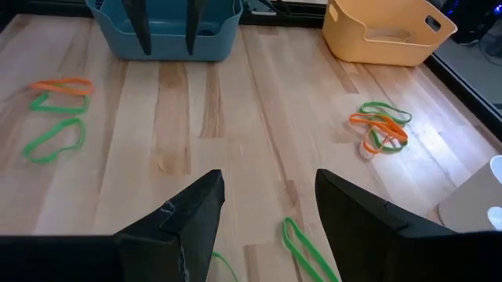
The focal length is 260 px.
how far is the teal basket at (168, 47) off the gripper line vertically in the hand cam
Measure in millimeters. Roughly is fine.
up: 51

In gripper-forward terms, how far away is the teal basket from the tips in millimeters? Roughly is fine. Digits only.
292

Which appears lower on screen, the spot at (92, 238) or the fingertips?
the spot at (92, 238)

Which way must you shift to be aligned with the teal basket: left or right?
left

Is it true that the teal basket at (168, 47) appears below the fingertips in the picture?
no

